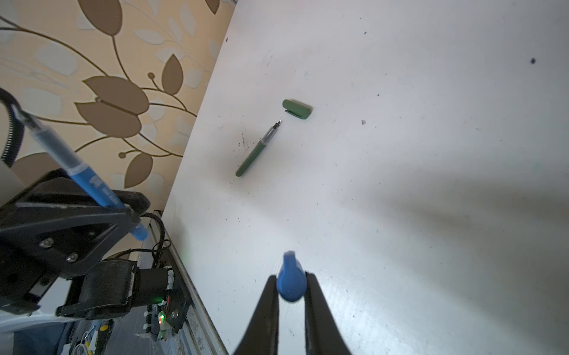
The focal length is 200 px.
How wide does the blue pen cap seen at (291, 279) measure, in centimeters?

Roughly 1.2 centimeters.

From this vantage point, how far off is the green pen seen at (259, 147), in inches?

Roughly 13.0 inches.

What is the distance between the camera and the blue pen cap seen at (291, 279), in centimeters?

Roughly 8.1 centimeters.

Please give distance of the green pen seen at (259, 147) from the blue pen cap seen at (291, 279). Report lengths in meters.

Roughly 0.266 meters.

